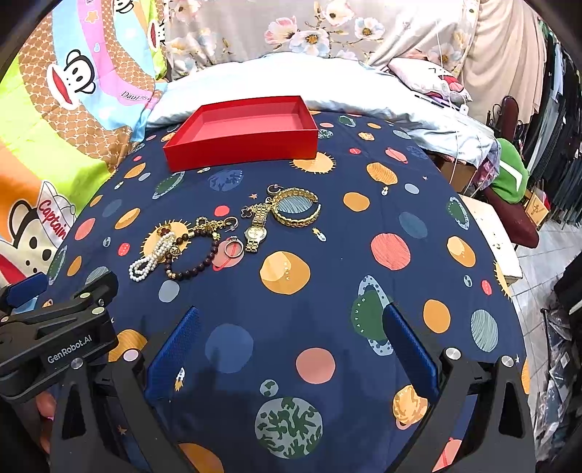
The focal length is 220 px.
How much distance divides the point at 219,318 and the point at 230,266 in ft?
0.18

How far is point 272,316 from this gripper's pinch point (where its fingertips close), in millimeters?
64

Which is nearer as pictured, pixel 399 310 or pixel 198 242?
pixel 399 310

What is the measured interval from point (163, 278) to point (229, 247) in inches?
3.13

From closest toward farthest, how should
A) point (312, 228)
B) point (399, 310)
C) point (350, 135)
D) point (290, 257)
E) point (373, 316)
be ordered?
1. point (399, 310)
2. point (373, 316)
3. point (290, 257)
4. point (312, 228)
5. point (350, 135)

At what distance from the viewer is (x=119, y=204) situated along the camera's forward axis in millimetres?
284

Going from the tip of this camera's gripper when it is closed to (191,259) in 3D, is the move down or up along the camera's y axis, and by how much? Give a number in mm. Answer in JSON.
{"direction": "up", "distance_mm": 21}

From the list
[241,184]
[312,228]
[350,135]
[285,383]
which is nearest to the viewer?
[285,383]

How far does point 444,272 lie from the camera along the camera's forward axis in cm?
20.8

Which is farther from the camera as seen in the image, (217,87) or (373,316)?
(217,87)

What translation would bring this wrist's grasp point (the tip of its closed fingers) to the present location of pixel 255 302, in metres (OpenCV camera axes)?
(-0.033, 0.014, 0.064)

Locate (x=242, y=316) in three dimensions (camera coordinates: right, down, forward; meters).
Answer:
(-0.043, 0.061, 0.185)

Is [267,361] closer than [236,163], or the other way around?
[267,361]

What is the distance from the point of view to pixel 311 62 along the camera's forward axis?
2.918 ft

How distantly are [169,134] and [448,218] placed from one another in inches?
23.62

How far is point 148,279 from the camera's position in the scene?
8.01 inches

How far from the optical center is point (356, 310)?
0.19 meters

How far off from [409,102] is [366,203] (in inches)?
24.77

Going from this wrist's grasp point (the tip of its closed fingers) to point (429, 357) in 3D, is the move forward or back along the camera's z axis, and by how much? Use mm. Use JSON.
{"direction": "back", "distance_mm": 63}

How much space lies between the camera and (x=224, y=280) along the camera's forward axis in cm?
20.7

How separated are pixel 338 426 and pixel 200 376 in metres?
0.12

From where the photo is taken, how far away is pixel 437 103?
0.70 meters

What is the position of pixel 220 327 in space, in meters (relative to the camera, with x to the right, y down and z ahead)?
(-0.061, 0.070, 0.177)

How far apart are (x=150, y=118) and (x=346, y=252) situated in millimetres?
617

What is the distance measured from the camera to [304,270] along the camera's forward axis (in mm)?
214

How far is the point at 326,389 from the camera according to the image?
0.15 m

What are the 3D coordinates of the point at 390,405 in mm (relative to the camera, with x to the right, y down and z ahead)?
(78, 128, 133)
